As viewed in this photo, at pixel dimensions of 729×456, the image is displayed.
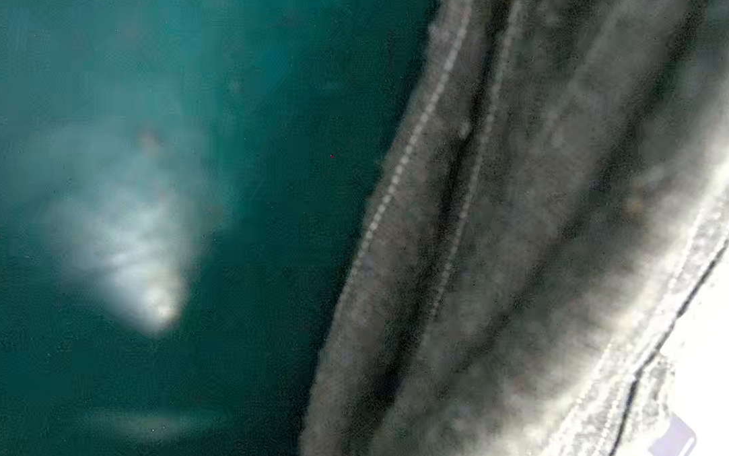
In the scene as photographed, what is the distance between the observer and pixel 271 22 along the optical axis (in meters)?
0.041

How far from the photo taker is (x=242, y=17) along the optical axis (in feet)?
0.128

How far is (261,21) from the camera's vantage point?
0.040m

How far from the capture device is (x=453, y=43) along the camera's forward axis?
0.054 m

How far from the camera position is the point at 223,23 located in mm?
38

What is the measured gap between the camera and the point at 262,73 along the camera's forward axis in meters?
0.041
